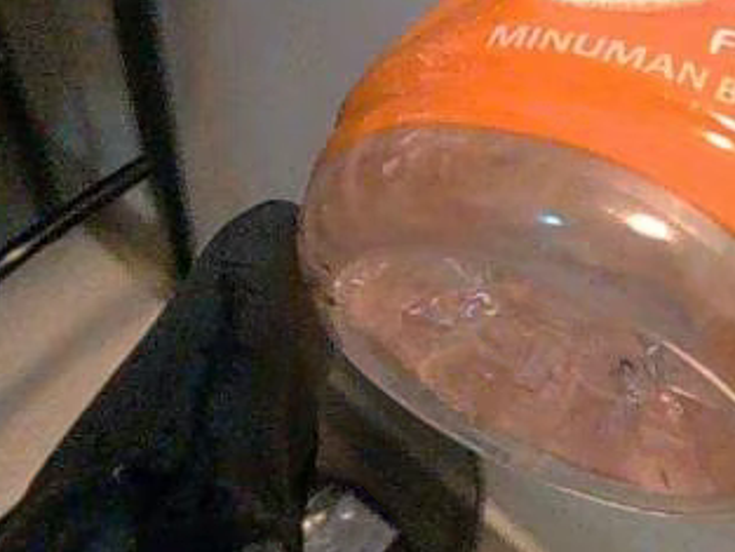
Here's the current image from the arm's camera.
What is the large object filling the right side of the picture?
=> A clear plastic bottle with an orange label
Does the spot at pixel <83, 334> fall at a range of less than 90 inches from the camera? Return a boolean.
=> True
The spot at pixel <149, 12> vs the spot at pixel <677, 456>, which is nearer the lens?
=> The spot at pixel <677, 456>.
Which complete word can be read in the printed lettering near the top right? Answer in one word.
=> MINUMAN
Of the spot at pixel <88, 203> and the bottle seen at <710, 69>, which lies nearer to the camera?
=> The bottle seen at <710, 69>.
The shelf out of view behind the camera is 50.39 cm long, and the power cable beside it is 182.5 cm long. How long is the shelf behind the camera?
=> The shelf behind the camera is 50.39 cm long.
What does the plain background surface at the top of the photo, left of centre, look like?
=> Plain and grey
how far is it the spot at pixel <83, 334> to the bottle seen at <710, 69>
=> Approx. 36.0 inches.
